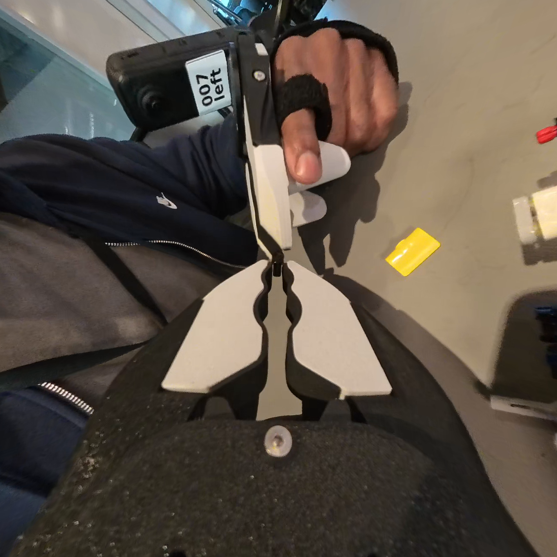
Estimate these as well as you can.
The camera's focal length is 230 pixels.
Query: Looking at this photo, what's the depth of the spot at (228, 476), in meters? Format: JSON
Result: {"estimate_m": 0.045}
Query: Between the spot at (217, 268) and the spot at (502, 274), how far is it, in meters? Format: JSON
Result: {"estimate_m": 0.254}
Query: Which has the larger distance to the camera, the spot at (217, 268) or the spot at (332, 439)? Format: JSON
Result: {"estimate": "spot at (217, 268)"}
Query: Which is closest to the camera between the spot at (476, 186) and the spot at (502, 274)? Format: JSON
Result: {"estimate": "spot at (502, 274)"}
